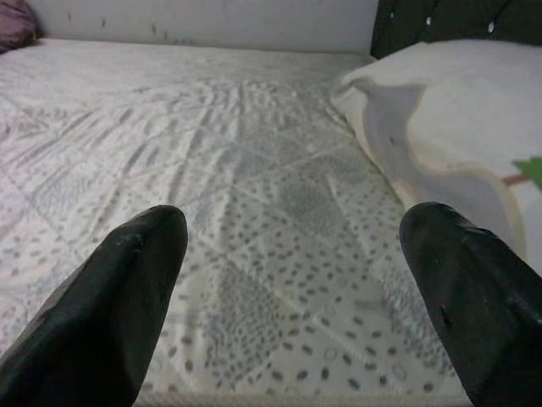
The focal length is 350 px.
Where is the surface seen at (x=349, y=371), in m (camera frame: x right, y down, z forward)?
(0.054, 0.119, 0.242)

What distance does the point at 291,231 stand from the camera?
37.6 centimetres

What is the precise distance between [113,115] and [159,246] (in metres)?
0.65

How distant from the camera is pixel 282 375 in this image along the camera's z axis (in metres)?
0.24

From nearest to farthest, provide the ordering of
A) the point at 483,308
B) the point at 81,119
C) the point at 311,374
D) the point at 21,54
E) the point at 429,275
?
the point at 483,308 < the point at 429,275 < the point at 311,374 < the point at 81,119 < the point at 21,54

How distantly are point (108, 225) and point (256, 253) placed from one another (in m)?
0.16

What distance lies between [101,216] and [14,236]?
7.8cm

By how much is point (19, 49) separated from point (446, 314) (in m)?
1.39

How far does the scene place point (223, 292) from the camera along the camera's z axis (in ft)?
0.96

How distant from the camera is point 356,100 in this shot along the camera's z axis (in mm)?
575

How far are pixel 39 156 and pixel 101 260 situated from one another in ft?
1.71

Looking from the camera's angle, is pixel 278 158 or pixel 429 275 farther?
pixel 278 158

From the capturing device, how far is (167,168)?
0.48 meters

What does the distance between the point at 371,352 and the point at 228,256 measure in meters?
0.15

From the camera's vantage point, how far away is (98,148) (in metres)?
0.52

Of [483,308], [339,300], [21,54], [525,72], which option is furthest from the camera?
[21,54]

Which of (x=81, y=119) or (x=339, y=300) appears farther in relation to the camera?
(x=81, y=119)

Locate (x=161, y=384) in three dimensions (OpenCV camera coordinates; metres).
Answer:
(-0.073, 0.120, 0.226)

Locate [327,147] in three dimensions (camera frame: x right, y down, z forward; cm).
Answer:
(9.2, -9.2, 58.4)

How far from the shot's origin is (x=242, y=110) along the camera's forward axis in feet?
2.34

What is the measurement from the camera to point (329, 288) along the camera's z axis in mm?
309

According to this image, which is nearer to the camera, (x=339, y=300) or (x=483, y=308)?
(x=483, y=308)

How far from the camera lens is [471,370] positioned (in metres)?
0.07
